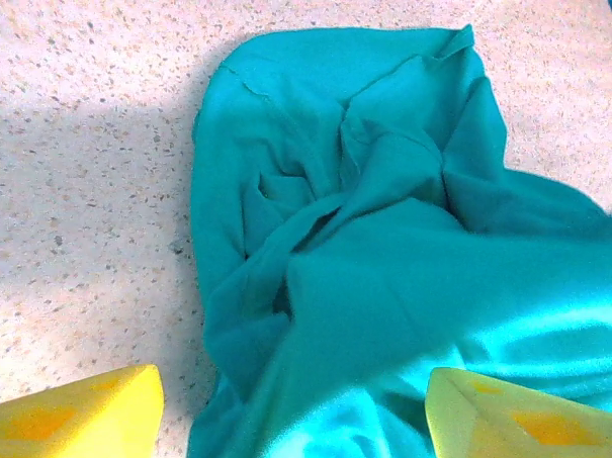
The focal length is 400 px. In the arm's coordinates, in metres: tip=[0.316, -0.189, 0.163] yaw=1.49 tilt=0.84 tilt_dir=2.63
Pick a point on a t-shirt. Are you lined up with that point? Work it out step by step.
T-shirt: at (369, 244)
Where the gripper would land, going straight down: (183, 364)
Error right in the picture ≈ 0.070 m
Error up in the picture ≈ 0.059 m
Picture right, in the arm's axes = (cos(yaw), sin(yaw)) = (cos(1.49), sin(1.49)) = (0.081, 0.997)
Picture up, in the arm's axes = (-sin(yaw), cos(yaw)) = (-0.997, 0.081)
Move = error right · picture right + error up · picture up = 0.070 · (0.081, 0.997) + 0.059 · (-0.997, 0.081) = (-0.053, 0.075) m
Target = tip + move = (0.316, -0.189) + (-0.053, 0.075) = (0.263, -0.114) m
Distance to move = √((-0.053)² + 0.075²) = 0.092 m
Lined up (within 0.02 m)? 0.092 ≥ 0.02, so no
